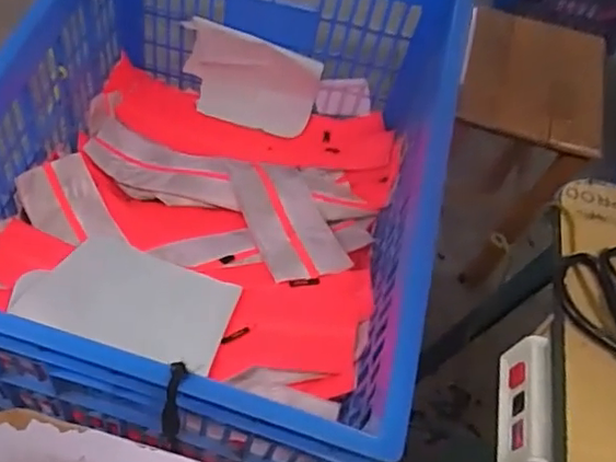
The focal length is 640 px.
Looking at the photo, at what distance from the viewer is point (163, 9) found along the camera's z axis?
3.897 feet

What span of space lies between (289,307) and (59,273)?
0.349 m

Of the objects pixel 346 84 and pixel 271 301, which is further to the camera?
pixel 346 84

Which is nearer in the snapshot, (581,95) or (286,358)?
(286,358)

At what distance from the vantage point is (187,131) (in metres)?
1.313

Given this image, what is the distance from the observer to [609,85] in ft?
6.447

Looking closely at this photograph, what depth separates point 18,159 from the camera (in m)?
0.937

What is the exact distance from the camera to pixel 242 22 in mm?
1187

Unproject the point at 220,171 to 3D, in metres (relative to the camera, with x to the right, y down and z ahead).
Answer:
(-0.168, -0.110, 1.192)

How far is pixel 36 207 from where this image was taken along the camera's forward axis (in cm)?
95.6

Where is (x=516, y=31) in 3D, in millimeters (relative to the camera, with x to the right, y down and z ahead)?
(353, -350, 1255)

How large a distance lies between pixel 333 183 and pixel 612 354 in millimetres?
705

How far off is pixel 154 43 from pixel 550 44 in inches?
27.75

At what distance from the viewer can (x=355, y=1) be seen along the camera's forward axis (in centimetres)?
114.5

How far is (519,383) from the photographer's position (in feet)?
1.863

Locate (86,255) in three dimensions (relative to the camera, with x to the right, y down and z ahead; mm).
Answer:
(-344, 37, 953)

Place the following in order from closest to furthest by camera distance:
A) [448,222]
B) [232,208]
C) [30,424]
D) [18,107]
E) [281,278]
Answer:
[30,424] → [18,107] → [281,278] → [232,208] → [448,222]

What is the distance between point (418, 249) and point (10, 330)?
0.492 meters

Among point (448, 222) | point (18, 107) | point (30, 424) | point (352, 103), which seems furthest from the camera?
point (448, 222)

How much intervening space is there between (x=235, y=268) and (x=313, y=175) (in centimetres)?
26.8

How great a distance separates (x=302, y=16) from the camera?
117.8 cm

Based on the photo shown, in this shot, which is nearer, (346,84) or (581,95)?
(581,95)

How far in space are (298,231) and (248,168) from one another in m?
0.164
